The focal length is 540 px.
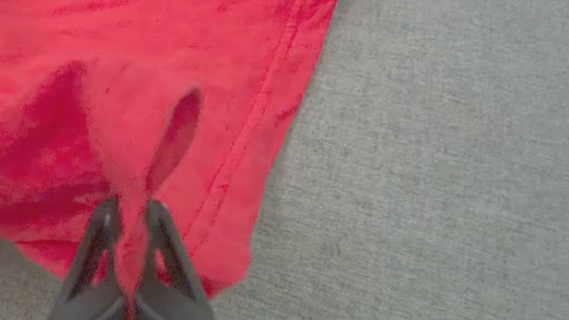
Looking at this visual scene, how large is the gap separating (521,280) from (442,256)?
26 millimetres

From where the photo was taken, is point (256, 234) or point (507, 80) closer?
point (256, 234)

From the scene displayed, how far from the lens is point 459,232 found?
0.211 m

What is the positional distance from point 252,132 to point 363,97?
50mm

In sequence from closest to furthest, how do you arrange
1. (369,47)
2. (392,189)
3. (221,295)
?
(221,295), (392,189), (369,47)

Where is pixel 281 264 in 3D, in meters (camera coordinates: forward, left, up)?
(0.192, 0.001, -0.036)

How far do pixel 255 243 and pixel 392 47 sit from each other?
114 mm

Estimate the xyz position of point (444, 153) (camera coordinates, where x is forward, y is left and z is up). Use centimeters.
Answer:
(22.9, -5.8, 0.2)

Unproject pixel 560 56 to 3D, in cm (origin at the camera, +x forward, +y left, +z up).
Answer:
(27.2, -11.5, 4.4)

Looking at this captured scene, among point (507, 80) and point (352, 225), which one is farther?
point (507, 80)

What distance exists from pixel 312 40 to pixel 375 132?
0.050 metres

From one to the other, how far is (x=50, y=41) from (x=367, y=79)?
0.443ft

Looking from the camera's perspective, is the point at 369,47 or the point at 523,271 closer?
the point at 523,271

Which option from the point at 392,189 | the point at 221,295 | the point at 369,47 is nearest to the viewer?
the point at 221,295

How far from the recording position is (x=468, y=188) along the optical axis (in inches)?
8.75

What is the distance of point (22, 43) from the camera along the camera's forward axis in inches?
8.56

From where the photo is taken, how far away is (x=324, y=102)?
23.3cm

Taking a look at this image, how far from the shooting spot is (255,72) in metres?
0.231

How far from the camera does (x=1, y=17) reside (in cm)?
22.2

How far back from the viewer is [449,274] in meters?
0.201

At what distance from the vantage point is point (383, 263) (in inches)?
7.83

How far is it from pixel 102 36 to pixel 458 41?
0.155 m

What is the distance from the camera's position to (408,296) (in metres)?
0.195
